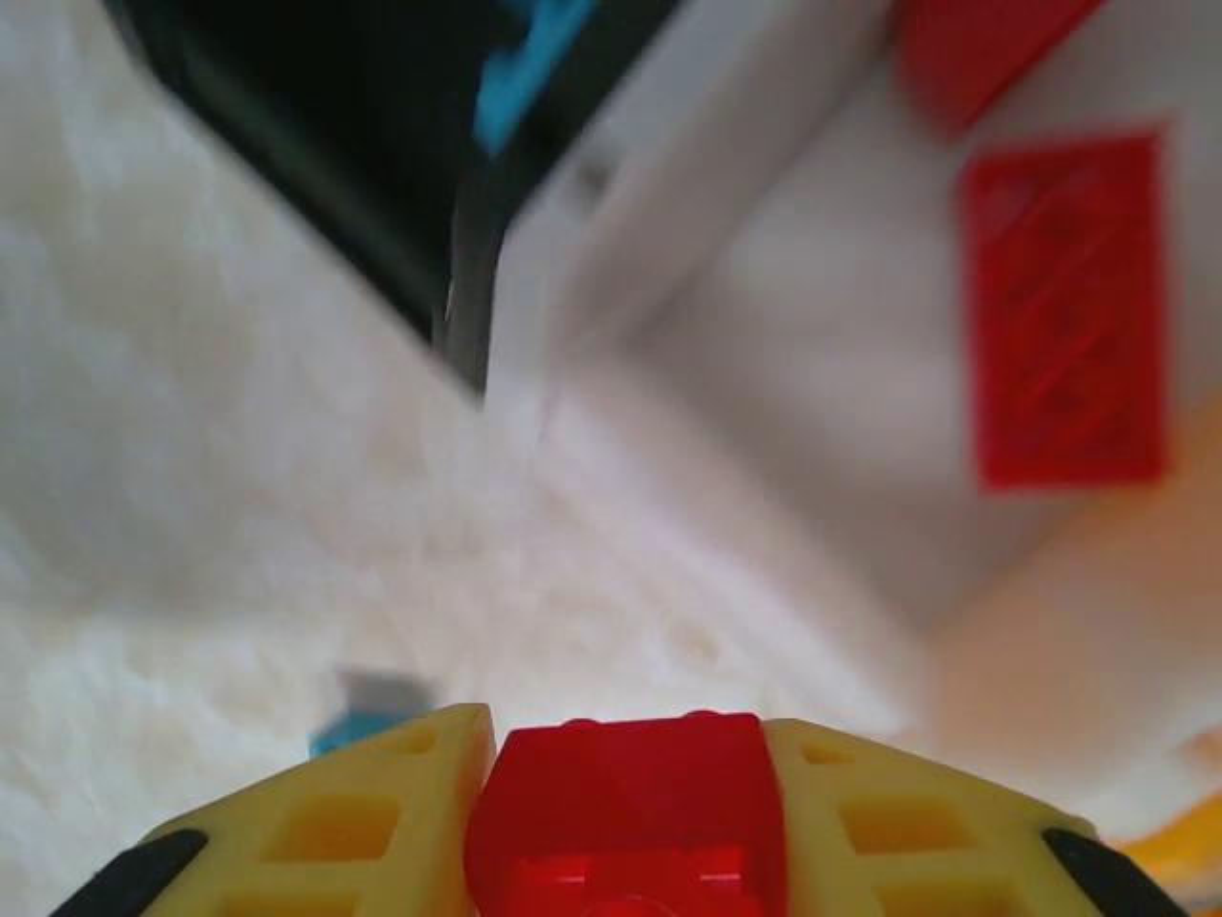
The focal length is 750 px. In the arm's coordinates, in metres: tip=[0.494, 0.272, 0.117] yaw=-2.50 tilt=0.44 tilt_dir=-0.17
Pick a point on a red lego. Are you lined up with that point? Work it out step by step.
Red lego: pixel (627, 812)
Going straight down, the gripper lands at: (616, 750)
Error right in the image: about 0.007 m
Error up in the image: about 0.005 m, after correcting for the viewing angle (in raw pixels, the point is below the landing spot)
Image right, in the arm's axes = (cos(yaw), sin(yaw)) = (cos(-2.50), sin(-2.50)) = (-0.801, -0.598)
Image up, in the arm's axes = (-sin(yaw), cos(yaw)) = (0.598, -0.801)
Move = error right * image right + error up * image up = 0.007 * (-0.801, -0.598) + 0.005 * (0.598, -0.801) = (-0.003, -0.008) m
New position = tip + move = (0.494, 0.272) + (-0.003, -0.008) = (0.491, 0.264) m
Length of the move = sqrt((-0.003)^2 + (-0.008)^2) = 0.009 m
Lined up (within 0.02 m)? 0.009 < 0.02, so yes
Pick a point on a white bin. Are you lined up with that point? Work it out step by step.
White bin: pixel (764, 402)
Going straight down, the gripper lands at: (616, 750)
Error right in the image: about 0.006 m
Error up in the image: about 0.038 m
Image right, in the arm's axes = (cos(yaw), sin(yaw)) = (cos(-2.50), sin(-2.50)) = (-0.801, -0.598)
Image up, in the arm's axes = (-sin(yaw), cos(yaw)) = (0.598, -0.801)
Move = error right * image right + error up * image up = 0.006 * (-0.801, -0.598) + 0.038 * (0.598, -0.801) = (0.018, -0.034) m
New position = tip + move = (0.494, 0.272) + (0.018, -0.034) = (0.512, 0.238) m
Length of the move = sqrt(0.018^2 + (-0.034)^2) = 0.038 m
Lined up (within 0.02 m)? 0.038 >= 0.02, so no
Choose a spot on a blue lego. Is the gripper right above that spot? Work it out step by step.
Blue lego: pixel (535, 58)
Going straight down, the gripper lands at: (616, 750)
Error right in the image: about -0.039 m
Error up in the image: about 0.110 m
Image right, in the arm's axes = (cos(yaw), sin(yaw)) = (cos(-2.50), sin(-2.50)) = (-0.801, -0.598)
Image up, in the arm's axes = (-sin(yaw), cos(yaw)) = (0.598, -0.801)
Move = error right * image right + error up * image up = -0.039 * (-0.801, -0.598) + 0.110 * (0.598, -0.801) = (0.097, -0.065) m
New position = tip + move = (0.494, 0.272) + (0.097, -0.065) = (0.591, 0.207) m
Length of the move = sqrt(0.097^2 + (-0.065)^2) = 0.117 m
Lined up (within 0.02 m)? 0.117 >= 0.02, so no
